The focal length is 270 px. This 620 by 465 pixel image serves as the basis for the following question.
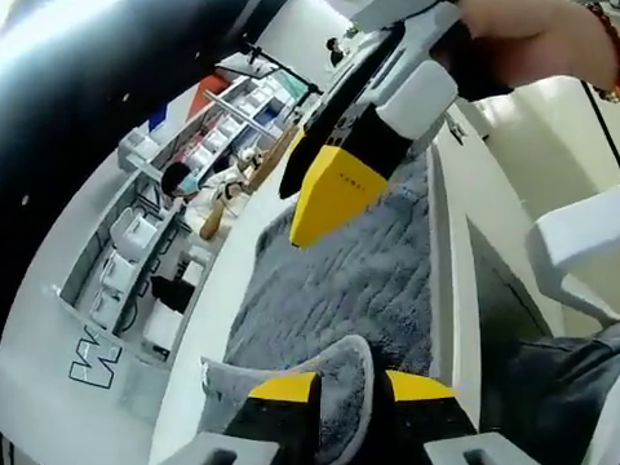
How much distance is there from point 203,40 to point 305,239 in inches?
188.82

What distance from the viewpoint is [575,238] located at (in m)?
0.17

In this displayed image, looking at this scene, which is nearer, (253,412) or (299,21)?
(253,412)

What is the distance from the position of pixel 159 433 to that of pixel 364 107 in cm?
110.6

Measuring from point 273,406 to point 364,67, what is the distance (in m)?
0.16

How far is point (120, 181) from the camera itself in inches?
107.30

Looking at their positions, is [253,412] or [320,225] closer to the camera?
[253,412]

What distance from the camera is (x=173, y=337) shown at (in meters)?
2.07

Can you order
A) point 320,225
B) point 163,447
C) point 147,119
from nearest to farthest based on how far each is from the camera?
point 320,225 < point 163,447 < point 147,119

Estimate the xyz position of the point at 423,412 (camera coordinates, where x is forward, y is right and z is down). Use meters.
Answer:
(0.067, 0.034, 0.057)

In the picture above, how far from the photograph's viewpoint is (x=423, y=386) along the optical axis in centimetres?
8.1

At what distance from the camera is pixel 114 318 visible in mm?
1775

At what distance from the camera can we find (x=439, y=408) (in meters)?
0.07

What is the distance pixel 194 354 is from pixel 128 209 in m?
2.11

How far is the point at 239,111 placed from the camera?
11.586 ft

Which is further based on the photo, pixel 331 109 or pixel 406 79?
pixel 331 109

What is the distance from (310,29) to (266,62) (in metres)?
3.16

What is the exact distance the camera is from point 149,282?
7.983 ft

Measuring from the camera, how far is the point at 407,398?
0.08 meters

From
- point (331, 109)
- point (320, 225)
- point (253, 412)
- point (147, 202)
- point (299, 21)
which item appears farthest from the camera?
point (299, 21)

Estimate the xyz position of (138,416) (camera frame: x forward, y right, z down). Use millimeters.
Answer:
(1699, -1651, 1598)

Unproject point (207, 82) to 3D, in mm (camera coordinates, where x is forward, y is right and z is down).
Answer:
(3884, -1798, -2540)

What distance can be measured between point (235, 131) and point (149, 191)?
4.653 ft
